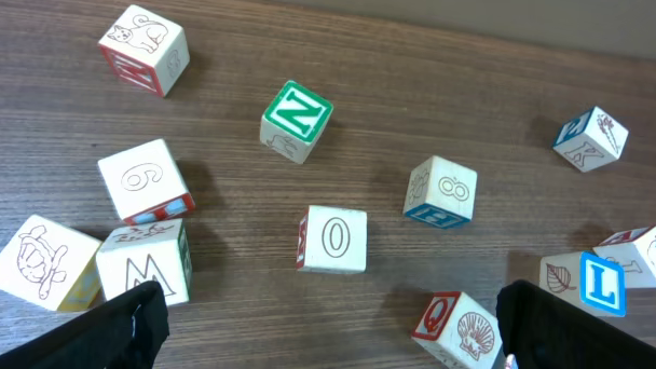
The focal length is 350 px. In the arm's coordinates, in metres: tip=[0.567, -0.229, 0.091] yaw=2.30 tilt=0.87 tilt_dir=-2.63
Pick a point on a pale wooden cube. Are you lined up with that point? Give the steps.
Pale wooden cube: at (141, 44)
Spot straight below the gripper: (289, 308)
Error right in the picture ≈ -0.092 m
Error up in the picture ≈ 0.132 m
Picture right, in the arm's axes = (cos(yaw), sin(yaw)) = (cos(2.30), sin(2.30)) = (-0.666, 0.746)
Picture up, in the arm's axes = (-sin(yaw), cos(yaw)) = (-0.746, -0.666)
Move = error right × picture right + error up × picture up = -0.092 × (-0.666, 0.746) + 0.132 × (-0.746, -0.666) = (-0.037, -0.157) m
Target = tip + move = (0.567, -0.229) + (-0.037, -0.157) = (0.530, -0.386) m
Length of the move = √((-0.037)² + (-0.157)²) = 0.161 m
Lined up (within 0.02 m)? 0.161 ≥ 0.02, so no
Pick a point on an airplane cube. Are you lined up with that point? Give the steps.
Airplane cube: at (145, 181)
Spot straight below the gripper: (289, 308)
Error right in the picture ≈ -0.074 m
Error up in the picture ≈ 0.054 m
Picture right, in the arm's axes = (cos(yaw), sin(yaw)) = (cos(2.30), sin(2.30)) = (-0.666, 0.746)
Picture up, in the arm's axes = (-sin(yaw), cos(yaw)) = (-0.746, -0.666)
Move = error right × picture right + error up × picture up = -0.074 × (-0.666, 0.746) + 0.054 × (-0.746, -0.666) = (0.009, -0.091) m
Target = tip + move = (0.567, -0.229) + (0.009, -0.091) = (0.576, -0.320) m
Length of the move = √(0.009² + (-0.091)²) = 0.091 m
Lined up (within 0.02 m)? 0.091 ≥ 0.02, so no
